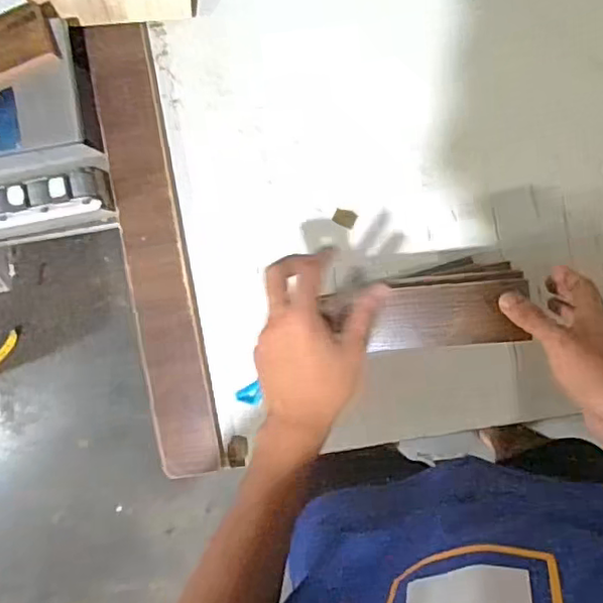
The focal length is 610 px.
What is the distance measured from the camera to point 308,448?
49.2 cm

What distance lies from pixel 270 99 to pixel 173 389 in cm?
35.8

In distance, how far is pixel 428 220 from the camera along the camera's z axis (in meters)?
0.690

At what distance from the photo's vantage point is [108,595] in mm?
1748

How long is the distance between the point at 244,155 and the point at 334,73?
14.2cm

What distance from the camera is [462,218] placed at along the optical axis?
0.682 m

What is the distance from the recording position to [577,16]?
0.683 m

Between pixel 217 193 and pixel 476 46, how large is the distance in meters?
0.341

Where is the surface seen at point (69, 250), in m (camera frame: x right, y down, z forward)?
(-0.614, -0.136, 1.637)

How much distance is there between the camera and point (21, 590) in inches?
67.05

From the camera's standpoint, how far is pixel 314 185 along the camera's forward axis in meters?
0.709

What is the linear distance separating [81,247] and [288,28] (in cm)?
110.0

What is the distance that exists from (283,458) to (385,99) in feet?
1.421

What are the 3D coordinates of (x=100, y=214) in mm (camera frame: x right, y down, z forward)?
(-230, -101, 708)

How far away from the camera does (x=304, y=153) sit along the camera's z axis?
2.330ft

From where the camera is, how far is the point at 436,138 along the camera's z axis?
69.1 cm

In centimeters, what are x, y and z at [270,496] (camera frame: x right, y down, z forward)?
(-2.3, 15.1, 47.4)
